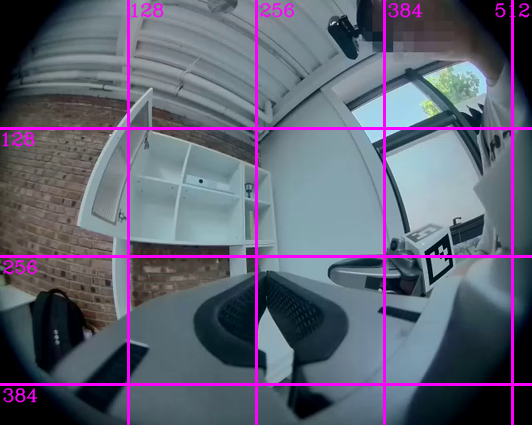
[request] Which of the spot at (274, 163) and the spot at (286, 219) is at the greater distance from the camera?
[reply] the spot at (274, 163)
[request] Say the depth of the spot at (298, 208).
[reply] 1092 mm
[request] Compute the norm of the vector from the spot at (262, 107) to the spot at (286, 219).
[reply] 1506 mm
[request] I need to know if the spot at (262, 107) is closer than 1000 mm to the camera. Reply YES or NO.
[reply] NO
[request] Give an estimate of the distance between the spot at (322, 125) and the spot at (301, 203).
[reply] 762 mm
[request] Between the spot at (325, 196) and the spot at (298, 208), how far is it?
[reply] 265 mm
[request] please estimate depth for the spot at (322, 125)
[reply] 974 mm
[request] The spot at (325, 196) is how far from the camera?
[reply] 907 mm
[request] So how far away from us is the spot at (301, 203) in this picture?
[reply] 1073 mm
